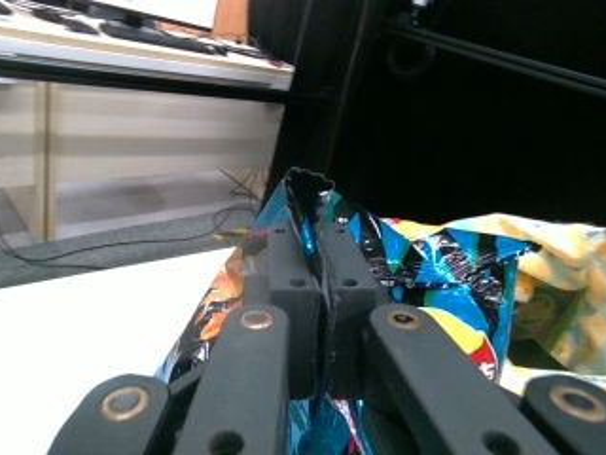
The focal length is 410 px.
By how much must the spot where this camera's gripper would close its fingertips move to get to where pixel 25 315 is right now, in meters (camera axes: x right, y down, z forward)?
(-0.259, 0.075, 0.247)

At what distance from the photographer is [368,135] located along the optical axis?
1.666m

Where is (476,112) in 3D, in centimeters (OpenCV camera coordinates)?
(56.6, -37.7, 140.0)

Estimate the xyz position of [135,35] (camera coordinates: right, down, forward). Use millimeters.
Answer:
(-627, -719, 1480)

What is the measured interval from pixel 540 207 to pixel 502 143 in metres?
0.231

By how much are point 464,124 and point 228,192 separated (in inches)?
50.83

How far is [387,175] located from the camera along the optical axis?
163.9cm

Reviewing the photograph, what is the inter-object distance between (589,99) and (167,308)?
1281mm

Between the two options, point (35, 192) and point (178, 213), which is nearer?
point (35, 192)

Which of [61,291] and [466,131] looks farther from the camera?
[466,131]

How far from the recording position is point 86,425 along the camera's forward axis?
5.0 centimetres

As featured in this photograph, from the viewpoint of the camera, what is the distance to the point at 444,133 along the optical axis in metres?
1.481

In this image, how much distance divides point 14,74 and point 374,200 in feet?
4.168

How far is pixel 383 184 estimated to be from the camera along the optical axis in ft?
5.438

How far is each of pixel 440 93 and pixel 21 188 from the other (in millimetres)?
1491

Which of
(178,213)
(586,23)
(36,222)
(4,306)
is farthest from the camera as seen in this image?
(178,213)

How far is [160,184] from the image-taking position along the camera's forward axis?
209.3 cm

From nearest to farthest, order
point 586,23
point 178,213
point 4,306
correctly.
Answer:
point 4,306 → point 586,23 → point 178,213

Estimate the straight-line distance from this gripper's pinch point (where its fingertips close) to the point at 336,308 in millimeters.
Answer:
36

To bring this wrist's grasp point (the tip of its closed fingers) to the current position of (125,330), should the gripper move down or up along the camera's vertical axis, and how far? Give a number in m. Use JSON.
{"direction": "down", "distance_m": 0.093}

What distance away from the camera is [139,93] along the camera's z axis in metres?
1.440

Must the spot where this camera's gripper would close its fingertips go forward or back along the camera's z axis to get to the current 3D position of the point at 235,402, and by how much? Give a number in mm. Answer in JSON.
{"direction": "back", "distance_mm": 60}

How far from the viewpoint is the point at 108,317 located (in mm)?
394

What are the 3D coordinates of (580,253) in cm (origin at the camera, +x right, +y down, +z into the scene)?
(27.8, 2.6, 43.7)

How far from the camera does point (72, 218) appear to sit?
5.292ft

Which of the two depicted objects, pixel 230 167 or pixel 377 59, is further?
pixel 230 167

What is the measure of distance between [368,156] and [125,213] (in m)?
1.081
